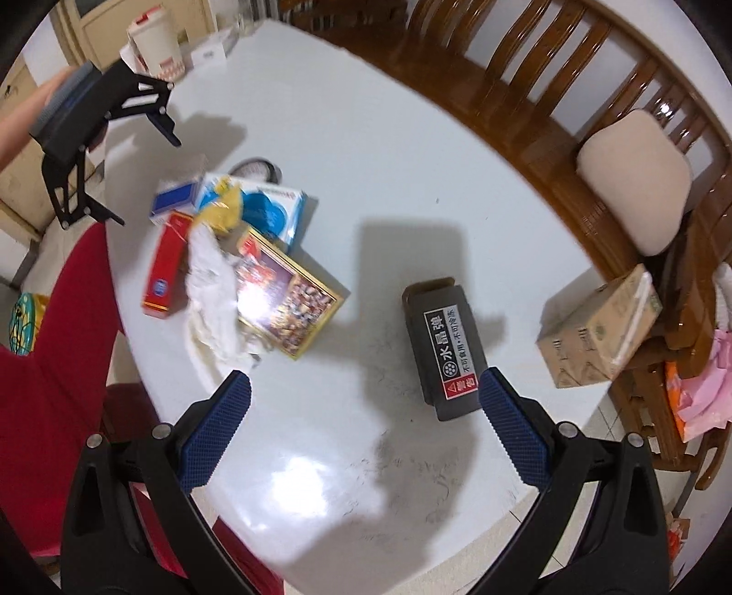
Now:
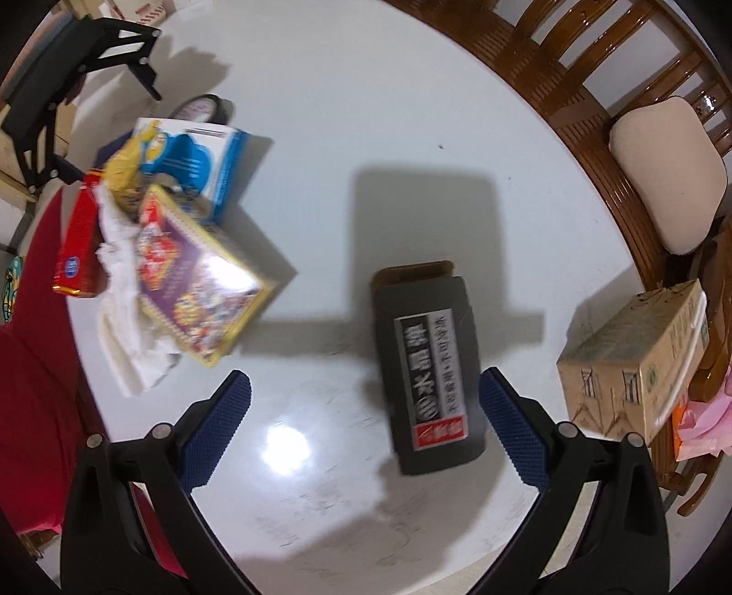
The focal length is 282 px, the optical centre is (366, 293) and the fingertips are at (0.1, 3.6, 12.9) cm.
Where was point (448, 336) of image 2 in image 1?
[457, 322]
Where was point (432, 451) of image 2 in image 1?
[457, 400]
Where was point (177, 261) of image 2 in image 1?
[273, 282]
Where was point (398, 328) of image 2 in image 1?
[426, 319]
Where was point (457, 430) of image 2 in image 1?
[472, 384]
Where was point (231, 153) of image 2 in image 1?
[298, 209]
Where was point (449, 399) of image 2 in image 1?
[463, 362]
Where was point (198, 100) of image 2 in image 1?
[252, 163]
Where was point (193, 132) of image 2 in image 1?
[266, 191]
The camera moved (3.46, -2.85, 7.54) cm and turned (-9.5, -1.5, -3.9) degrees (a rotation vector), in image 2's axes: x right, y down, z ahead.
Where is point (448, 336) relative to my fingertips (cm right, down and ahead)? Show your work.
Same point in image 1: (457, 322)
Lens distortion: small
Without the rotation = (457, 322) rotated by (9.5, 1.5, 3.9) degrees = (464, 282)
Shift in y = 282 − 336 = -54 px
Pixels from centre = 282 − 293 = -11 px
Depth = (focal length × move down − pixels from centre × move ahead) ÷ shift = (282 × (-2.85) − (-11) × 7.54) ÷ (-54) = (-803.7 − (-82.94)) ÷ (-54) = -720.76 ÷ (-54) = 13.3 cm
Right of the camera ≈ 4.1 cm
Down from the camera ≈ 2.1 cm
From the fingertips = (right, down, depth) − fingertips = (4.1, 2.1, 13.3) − (0.1, 3.6, 12.9) = (4.0, -1.5, 0.4) cm
Between the fingers? maybe
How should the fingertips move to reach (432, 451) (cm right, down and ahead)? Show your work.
Same point in image 1: (457, 400)
Lens distortion: too large to triangulate
Depth by eye ≈ 12.3 cm
Right of the camera ≈ 3.3 cm
Down from the camera ≈ 8.0 cm
From the fingertips = (right, down, depth) − fingertips = (3.3, 8.0, 12.3) − (0.1, 3.6, 12.9) = (3.2, 4.4, -0.6) cm
Between the fingers? no
